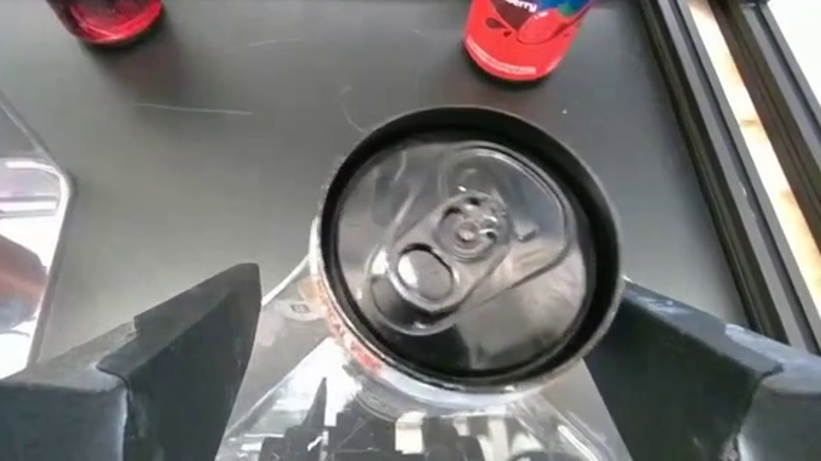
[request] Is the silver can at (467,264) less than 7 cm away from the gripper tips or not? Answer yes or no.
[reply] yes
